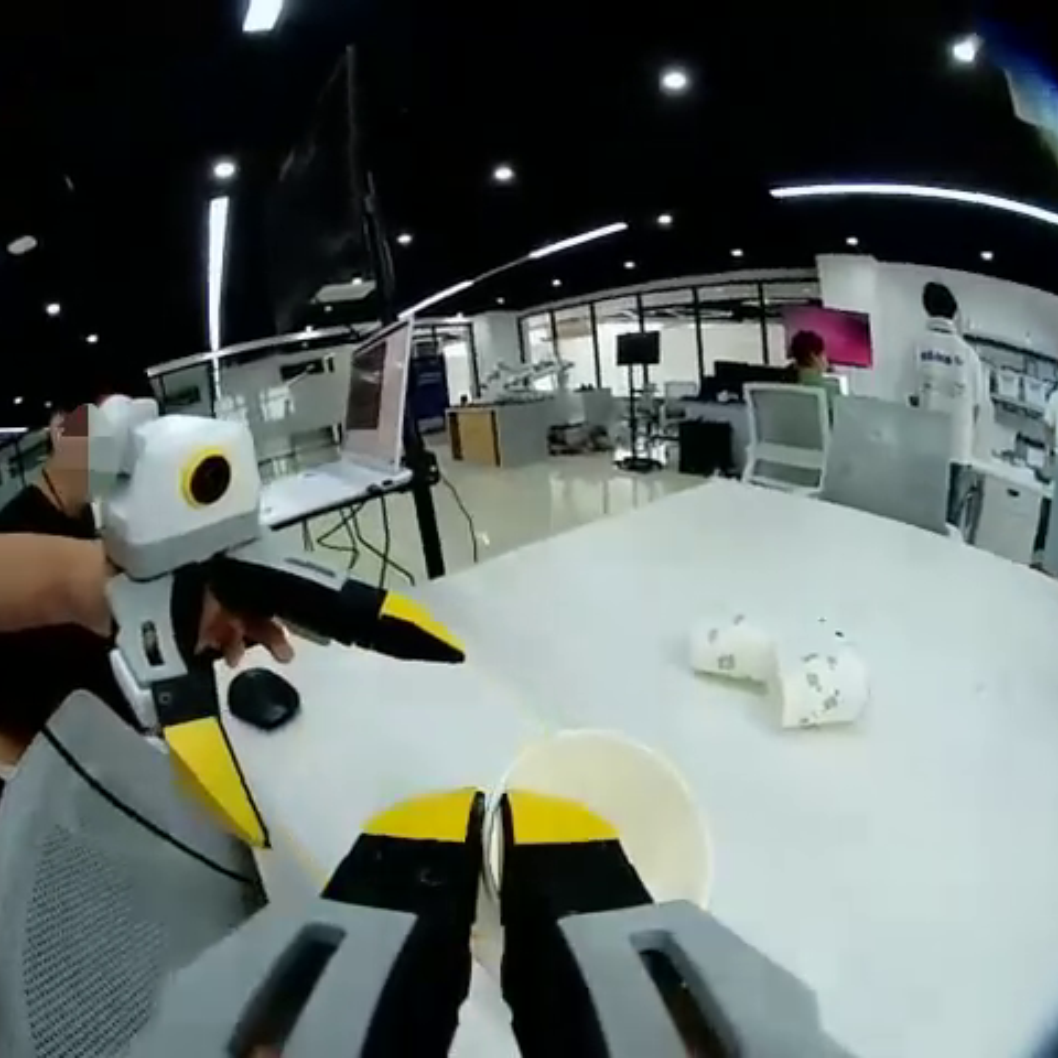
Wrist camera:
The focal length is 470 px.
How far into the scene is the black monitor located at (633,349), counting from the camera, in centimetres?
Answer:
It's 399.6 centimetres away.
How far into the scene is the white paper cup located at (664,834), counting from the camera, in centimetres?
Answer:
Its depth is about 11.9 centimetres.
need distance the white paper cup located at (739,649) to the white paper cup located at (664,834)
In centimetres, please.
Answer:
Close to 31.0 centimetres.
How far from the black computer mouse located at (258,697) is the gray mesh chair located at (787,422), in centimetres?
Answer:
Roughly 224.7 centimetres in a straight line.
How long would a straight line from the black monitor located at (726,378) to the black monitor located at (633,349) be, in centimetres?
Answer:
It's about 100.1 centimetres.
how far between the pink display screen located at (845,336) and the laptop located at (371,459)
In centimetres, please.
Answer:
Around 289.1 centimetres, point to point.
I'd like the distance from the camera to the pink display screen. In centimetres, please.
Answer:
Its depth is about 190.0 centimetres.
